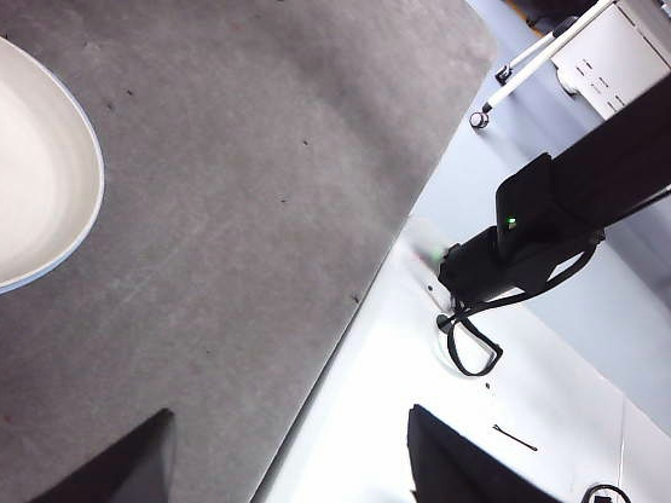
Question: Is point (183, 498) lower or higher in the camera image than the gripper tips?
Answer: lower

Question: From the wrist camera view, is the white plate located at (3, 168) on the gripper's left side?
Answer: yes

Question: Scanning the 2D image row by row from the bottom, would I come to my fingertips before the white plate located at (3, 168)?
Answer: yes

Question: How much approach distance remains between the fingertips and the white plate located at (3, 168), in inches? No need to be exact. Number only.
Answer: 10

